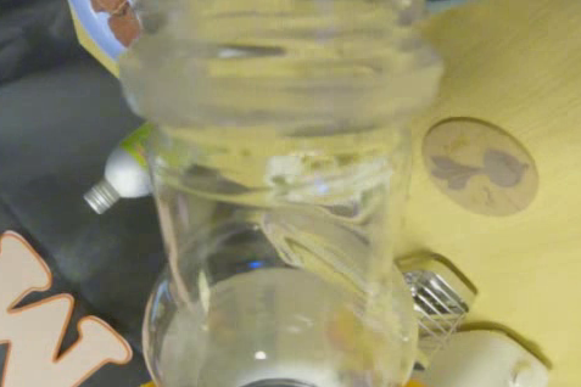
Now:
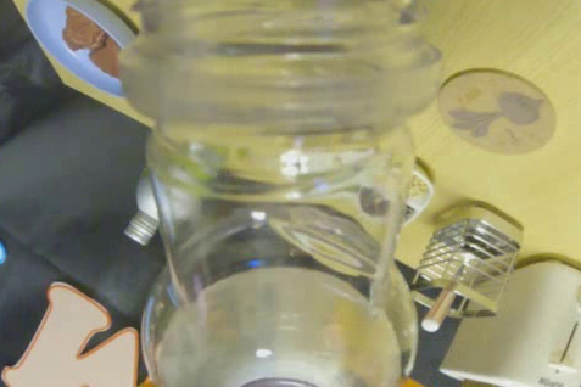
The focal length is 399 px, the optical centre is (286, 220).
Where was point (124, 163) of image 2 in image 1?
[109, 130]
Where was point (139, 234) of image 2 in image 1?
[97, 202]
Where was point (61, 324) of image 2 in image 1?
[2, 274]
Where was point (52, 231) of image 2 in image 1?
[23, 181]
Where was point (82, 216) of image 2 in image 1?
[55, 173]
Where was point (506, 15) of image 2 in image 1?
[516, 66]
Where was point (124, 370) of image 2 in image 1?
[51, 334]
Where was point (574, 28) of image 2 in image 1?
out of view
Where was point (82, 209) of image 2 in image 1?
[57, 166]
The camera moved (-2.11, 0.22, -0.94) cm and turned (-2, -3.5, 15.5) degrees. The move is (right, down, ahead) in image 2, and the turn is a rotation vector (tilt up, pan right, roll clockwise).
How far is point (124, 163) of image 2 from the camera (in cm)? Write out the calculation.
Same point in image 1: (109, 130)
Lens distortion: too large to triangulate
Depth ~ 72.6 cm
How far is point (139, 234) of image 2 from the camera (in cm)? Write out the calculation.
Same point in image 1: (97, 202)
Lens distortion: too large to triangulate
Depth ~ 36.6 cm
